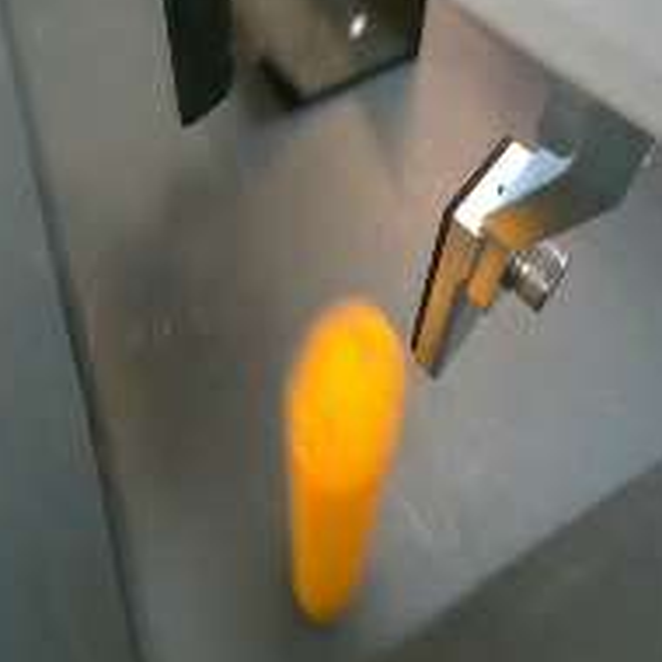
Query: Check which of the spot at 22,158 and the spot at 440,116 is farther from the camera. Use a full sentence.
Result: Of the pair the spot at 22,158 and the spot at 440,116, the one farther out is the spot at 440,116.
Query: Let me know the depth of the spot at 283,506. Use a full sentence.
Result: The spot at 283,506 sits 214 mm from the camera.
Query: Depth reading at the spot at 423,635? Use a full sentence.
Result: The spot at 423,635 sits 188 mm from the camera.
